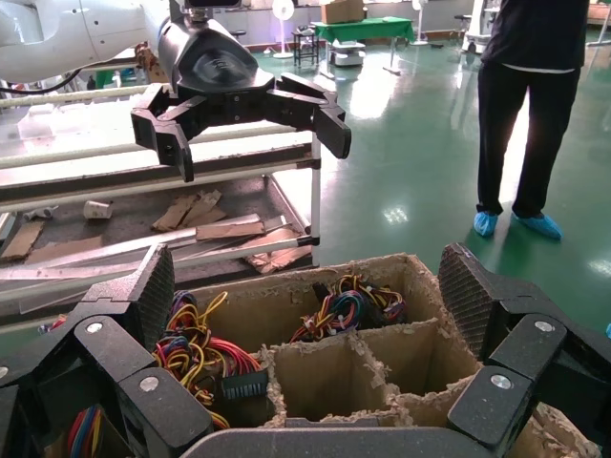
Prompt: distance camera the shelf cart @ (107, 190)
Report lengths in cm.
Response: Approx. 105.4 centimetres.

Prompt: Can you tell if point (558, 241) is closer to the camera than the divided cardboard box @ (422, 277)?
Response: No.

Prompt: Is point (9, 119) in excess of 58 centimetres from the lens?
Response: Yes.

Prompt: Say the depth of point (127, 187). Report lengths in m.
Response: Approx. 1.067 metres.

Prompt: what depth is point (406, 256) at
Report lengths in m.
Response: Approx. 0.497 metres.

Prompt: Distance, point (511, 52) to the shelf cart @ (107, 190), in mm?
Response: Approx. 1780 millimetres.

